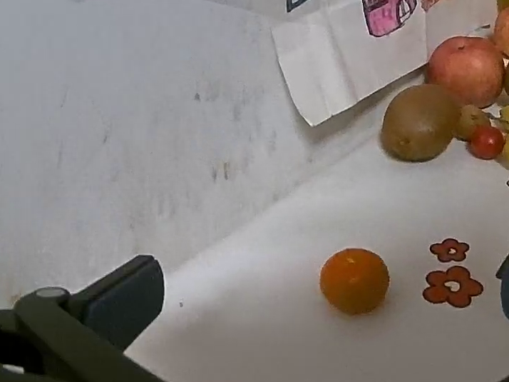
In the real world, how wide is the kiwi at (420,118) (cm)?

5.2 cm

Between the cherry tomato at (488,141) and the large apple at (468,67), what's closest to the camera?

the cherry tomato

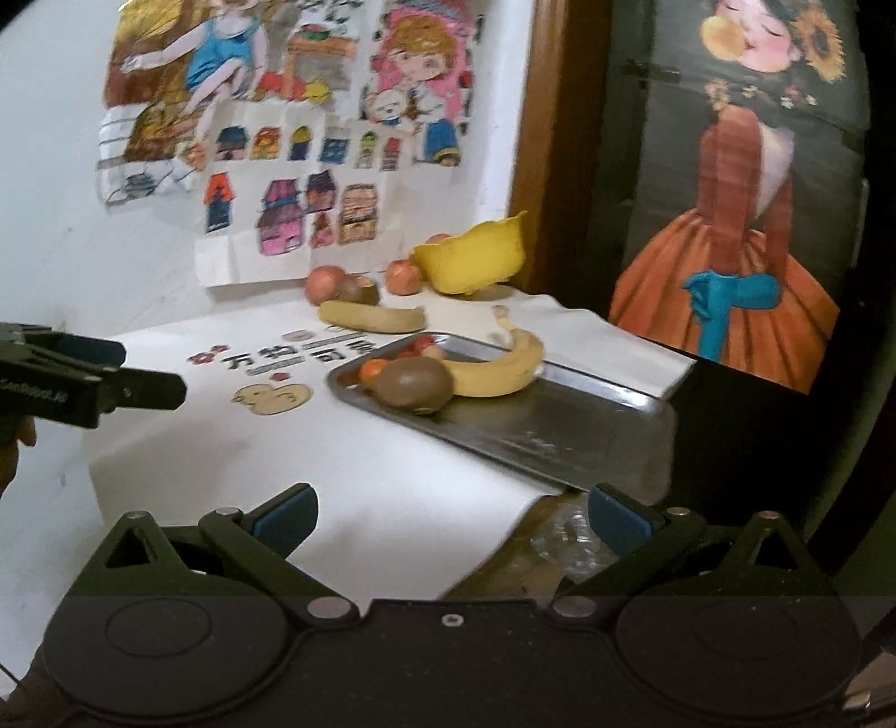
In the real world, how wide is the small round brown fruit at (418,385) (cm)?

6.2 cm

Between the small round brown fruit at (418,385) and the yellow bowl at (465,264), what's closest to the camera?

the small round brown fruit

